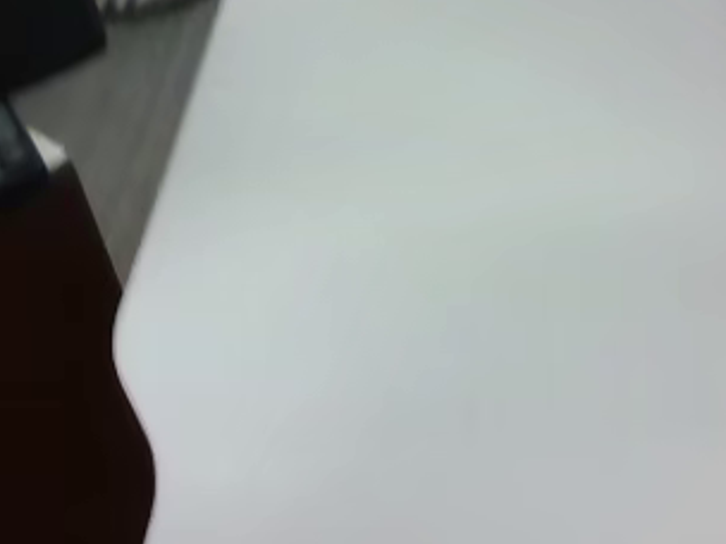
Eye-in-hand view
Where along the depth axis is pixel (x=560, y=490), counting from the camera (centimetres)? 31.4 cm
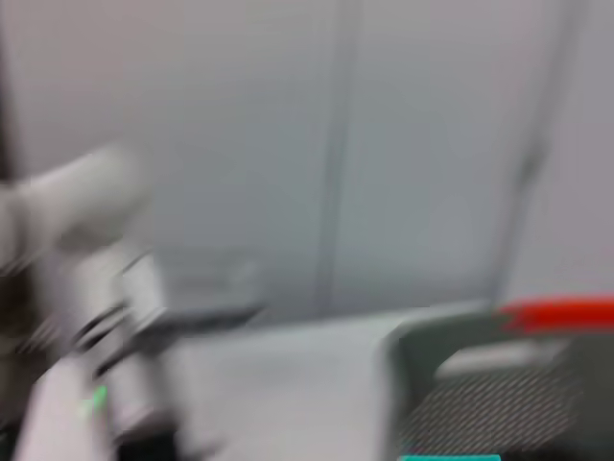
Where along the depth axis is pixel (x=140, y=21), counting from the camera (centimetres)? 63.9 cm
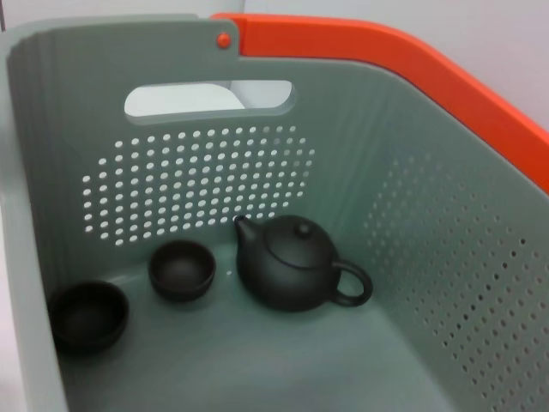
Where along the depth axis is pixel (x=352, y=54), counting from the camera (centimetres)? 35.0 cm
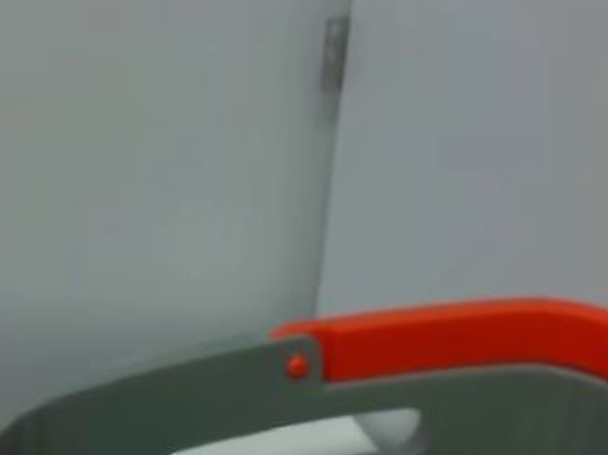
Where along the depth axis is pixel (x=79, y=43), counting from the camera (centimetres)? 61.5 cm
